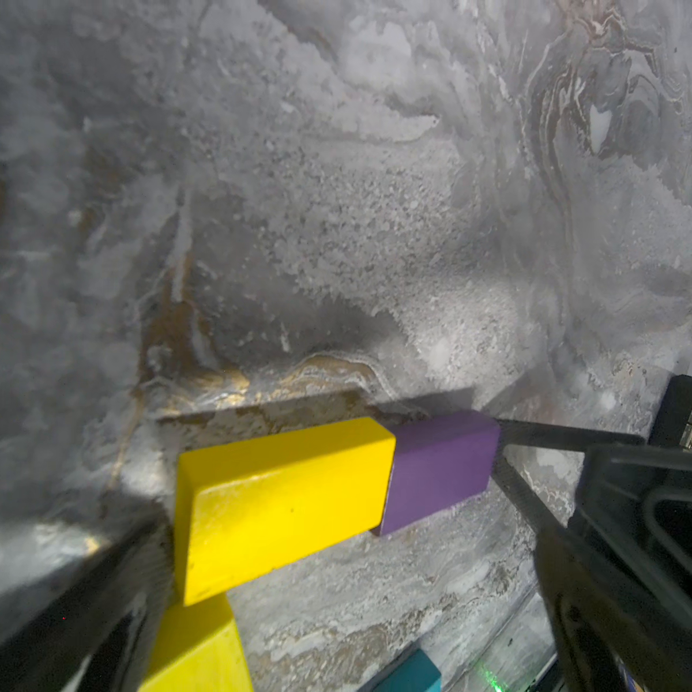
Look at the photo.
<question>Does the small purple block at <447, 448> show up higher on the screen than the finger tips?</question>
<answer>Yes.</answer>
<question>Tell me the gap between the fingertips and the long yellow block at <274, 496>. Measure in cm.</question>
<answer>2.3 cm.</answer>
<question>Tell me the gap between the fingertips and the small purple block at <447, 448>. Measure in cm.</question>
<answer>5.5 cm.</answer>
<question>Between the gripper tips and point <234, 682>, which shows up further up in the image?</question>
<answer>The gripper tips.</answer>
